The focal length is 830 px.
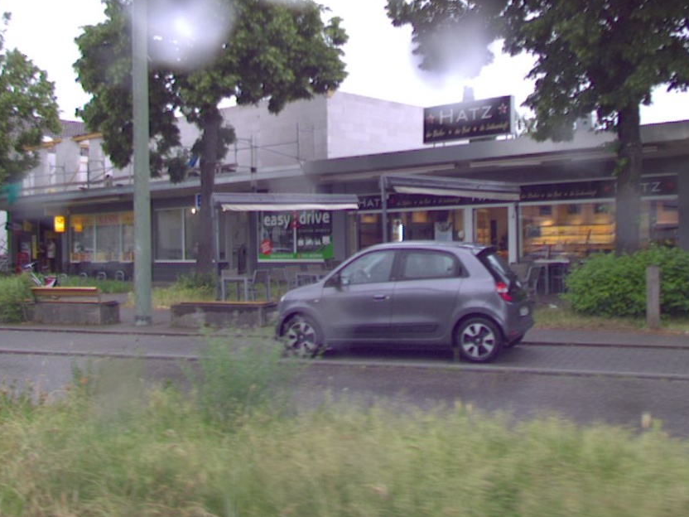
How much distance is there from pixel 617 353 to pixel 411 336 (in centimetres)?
273

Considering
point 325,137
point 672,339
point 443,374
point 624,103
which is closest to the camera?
point 443,374

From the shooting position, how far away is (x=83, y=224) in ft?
121

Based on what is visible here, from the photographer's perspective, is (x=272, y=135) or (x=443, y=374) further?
(x=272, y=135)

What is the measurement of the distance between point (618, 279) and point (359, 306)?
5.38 metres

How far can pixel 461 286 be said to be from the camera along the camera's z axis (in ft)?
34.5

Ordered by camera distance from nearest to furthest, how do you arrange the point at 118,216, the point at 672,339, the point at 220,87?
the point at 672,339
the point at 220,87
the point at 118,216

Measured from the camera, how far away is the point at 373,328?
10.9m

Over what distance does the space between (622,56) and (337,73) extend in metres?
9.15

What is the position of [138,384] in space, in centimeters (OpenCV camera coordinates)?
(-397, 235, 1590)

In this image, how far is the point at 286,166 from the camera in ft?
90.9

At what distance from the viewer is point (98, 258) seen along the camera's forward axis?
36077mm

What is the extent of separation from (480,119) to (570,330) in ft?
31.7

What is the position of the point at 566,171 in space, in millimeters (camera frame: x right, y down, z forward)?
(5768, -2183, 21559)

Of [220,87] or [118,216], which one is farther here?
[118,216]

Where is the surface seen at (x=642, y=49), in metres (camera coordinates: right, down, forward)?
(4.78, -3.28, 13.32)

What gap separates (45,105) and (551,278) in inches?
736

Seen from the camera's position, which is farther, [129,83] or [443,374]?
[129,83]

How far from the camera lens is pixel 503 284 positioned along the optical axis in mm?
10531

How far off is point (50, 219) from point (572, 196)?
2481 cm

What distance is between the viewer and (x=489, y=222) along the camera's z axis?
24.4 meters

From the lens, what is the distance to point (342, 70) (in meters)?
21.8

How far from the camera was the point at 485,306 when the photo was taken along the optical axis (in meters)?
10.3
